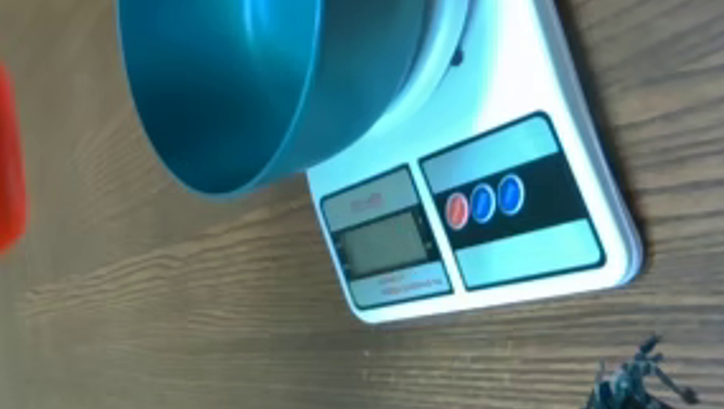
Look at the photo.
The z-distance from the camera to the spot at (588, 156) is 29.5cm.
The camera is separated from the spot at (524, 400) by 35.5cm.
The image puts the spot at (509, 6) at a depth of 30.3cm.
Along the camera's viewing axis, the spot at (570, 118) is 29.4cm out.
